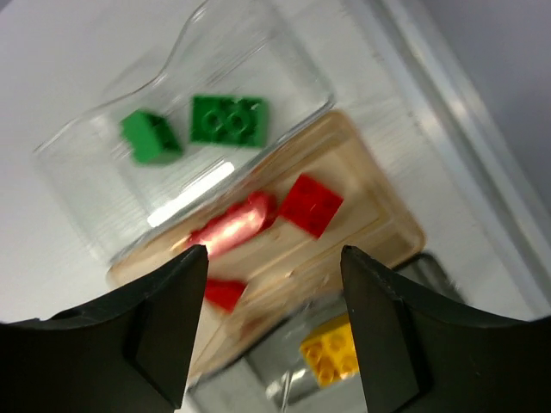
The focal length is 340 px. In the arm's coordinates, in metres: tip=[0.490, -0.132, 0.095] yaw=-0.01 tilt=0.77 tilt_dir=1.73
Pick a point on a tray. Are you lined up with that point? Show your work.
Tray: pixel (236, 47)
Where the gripper would land if lowered straight down: (291, 227)
Gap right in the image ≈ -0.040 m
Gap up in the image ≈ 0.120 m
Image right, in the arm's axes = (cos(yaw), sin(yaw)) = (cos(-0.01), sin(-0.01)) = (1.000, -0.010)
Image up, in the arm's axes = (-sin(yaw), cos(yaw)) = (0.010, 1.000)
Move = gap right · image right + gap up · image up = -0.040 · (1.000, -0.010) + 0.120 · (0.010, 1.000) = (-0.039, 0.120) m
Goal = tip + move = (0.490, -0.132) + (-0.039, 0.120) = (0.451, -0.012) m
Distance to move = √((-0.039)² + 0.120²) = 0.126 m
Lined up (within 0.02 m)? 0.126 ≥ 0.02, so no
